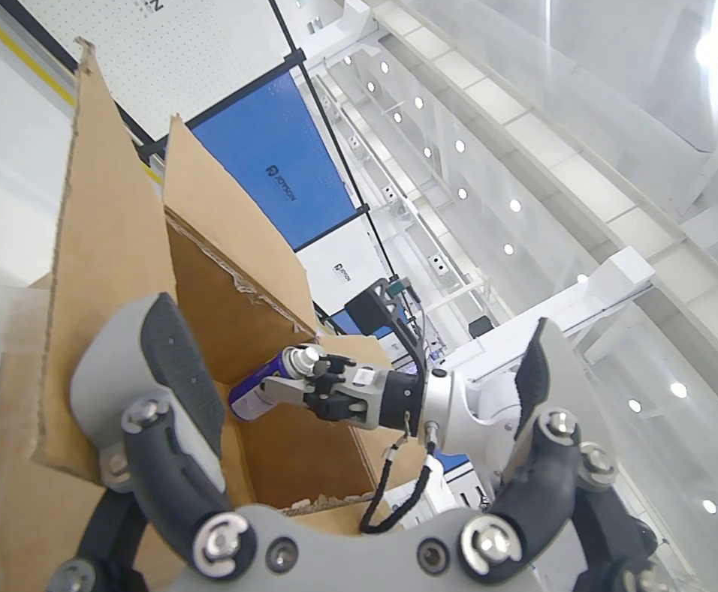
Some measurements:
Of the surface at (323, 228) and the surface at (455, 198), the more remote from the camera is the surface at (455, 198).
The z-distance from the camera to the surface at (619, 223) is 5.63 m.
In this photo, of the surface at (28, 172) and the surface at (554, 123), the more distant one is the surface at (554, 123).
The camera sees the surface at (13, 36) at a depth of 1.49 m.
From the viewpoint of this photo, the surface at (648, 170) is 5.39 m away.
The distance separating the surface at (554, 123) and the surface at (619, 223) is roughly 2.17 m.
